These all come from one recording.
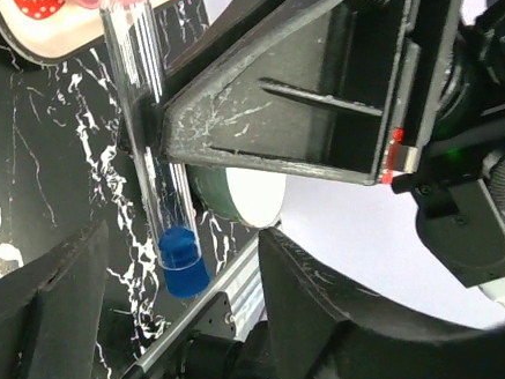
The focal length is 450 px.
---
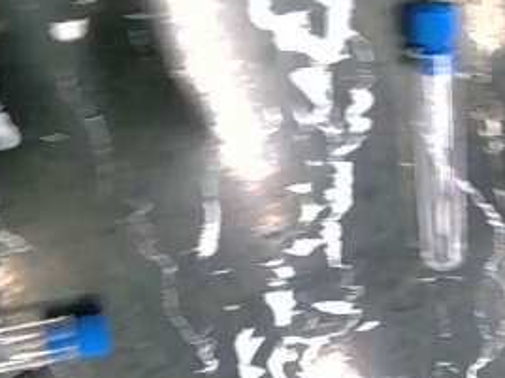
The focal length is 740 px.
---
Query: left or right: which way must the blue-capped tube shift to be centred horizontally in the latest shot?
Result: left
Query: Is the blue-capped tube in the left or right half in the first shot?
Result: left
